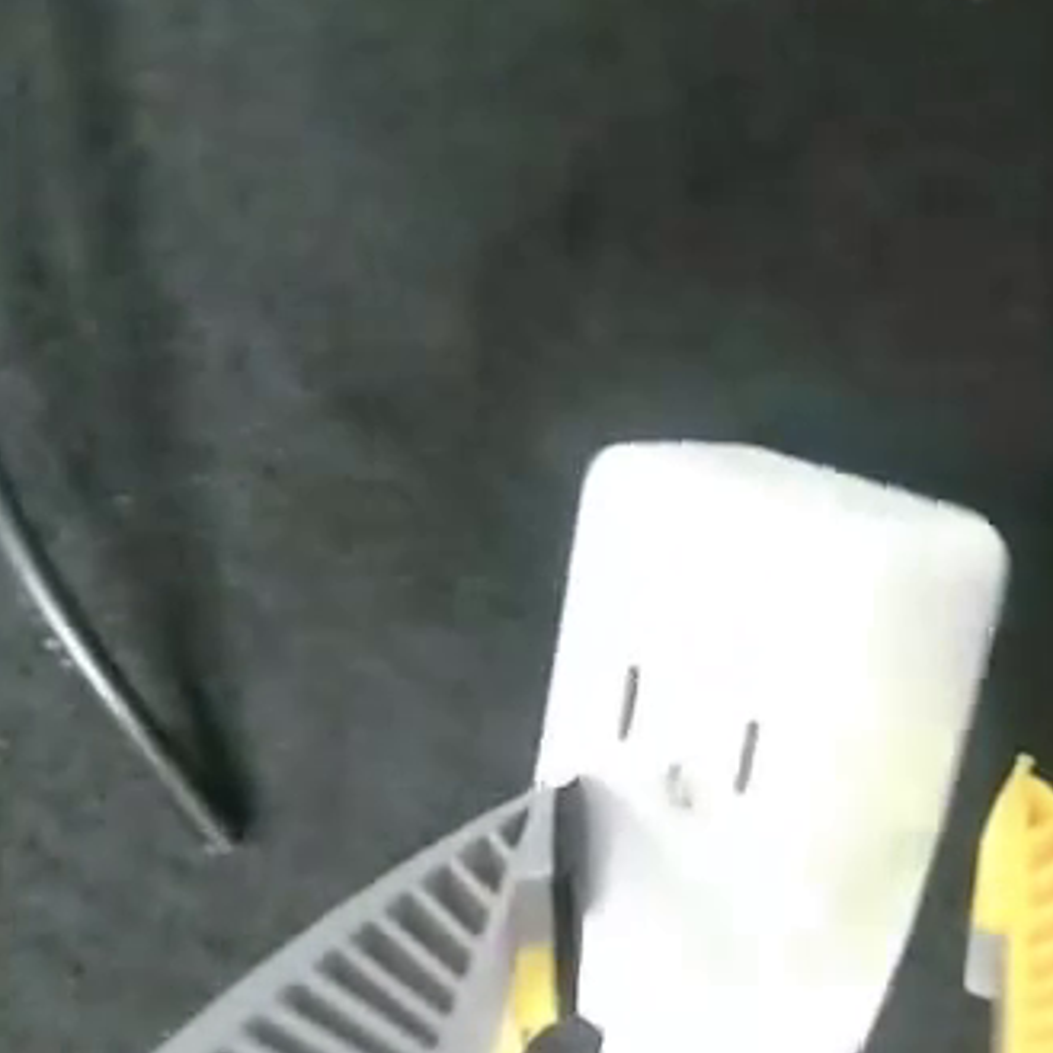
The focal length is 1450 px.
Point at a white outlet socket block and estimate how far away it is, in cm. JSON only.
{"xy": [779, 625], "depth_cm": 11.9}
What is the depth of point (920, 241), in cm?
12.5
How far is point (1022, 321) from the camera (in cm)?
12.5
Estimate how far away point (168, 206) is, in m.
0.133
